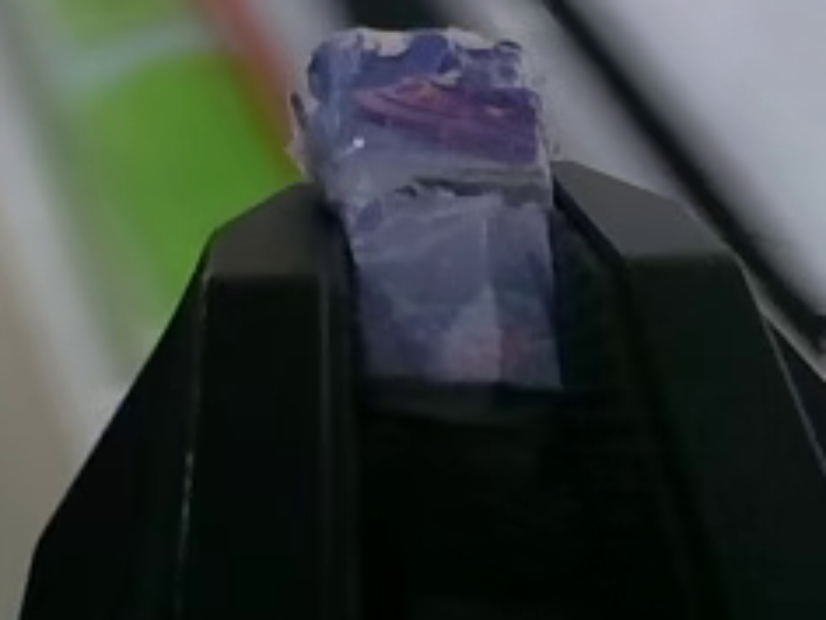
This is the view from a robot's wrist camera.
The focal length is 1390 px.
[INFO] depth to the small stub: 8cm
